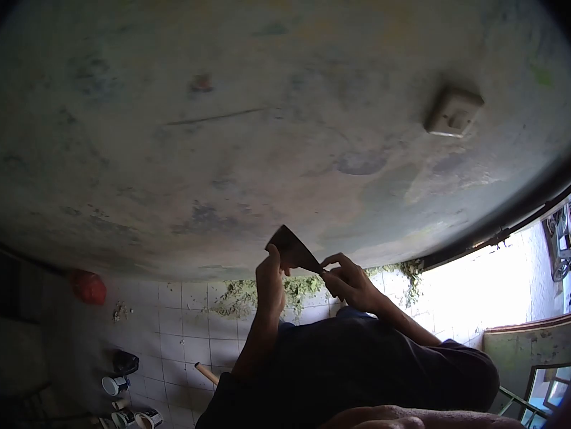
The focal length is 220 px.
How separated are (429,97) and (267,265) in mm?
389

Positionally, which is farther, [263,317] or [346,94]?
[263,317]

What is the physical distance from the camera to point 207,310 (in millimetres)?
1401

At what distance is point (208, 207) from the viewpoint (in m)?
0.425

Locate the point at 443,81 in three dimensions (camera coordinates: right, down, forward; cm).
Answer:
(17.9, -14.8, 16.5)

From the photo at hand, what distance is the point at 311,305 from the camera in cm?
143.3

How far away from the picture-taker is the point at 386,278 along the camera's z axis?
1470mm

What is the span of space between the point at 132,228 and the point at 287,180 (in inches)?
17.79

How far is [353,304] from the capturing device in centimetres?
36.5

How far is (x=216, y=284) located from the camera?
147.3 centimetres

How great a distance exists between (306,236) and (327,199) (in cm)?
25.2

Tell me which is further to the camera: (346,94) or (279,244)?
(279,244)

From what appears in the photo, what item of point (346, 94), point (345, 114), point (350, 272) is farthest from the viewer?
point (350, 272)

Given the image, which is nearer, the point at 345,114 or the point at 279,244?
the point at 345,114

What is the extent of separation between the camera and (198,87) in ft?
0.582

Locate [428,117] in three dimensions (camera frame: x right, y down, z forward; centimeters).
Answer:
(19.0, -12.7, 22.4)

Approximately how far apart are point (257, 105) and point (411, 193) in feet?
1.252

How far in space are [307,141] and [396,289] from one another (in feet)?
5.114

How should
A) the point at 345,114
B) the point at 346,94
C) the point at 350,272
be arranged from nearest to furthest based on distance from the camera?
the point at 346,94 → the point at 345,114 → the point at 350,272

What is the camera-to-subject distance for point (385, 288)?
4.725 feet

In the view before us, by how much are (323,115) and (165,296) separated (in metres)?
1.713

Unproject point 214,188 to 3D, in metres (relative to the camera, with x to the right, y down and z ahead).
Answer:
(-0.120, -0.045, 0.358)

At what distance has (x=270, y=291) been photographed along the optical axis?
39.9cm
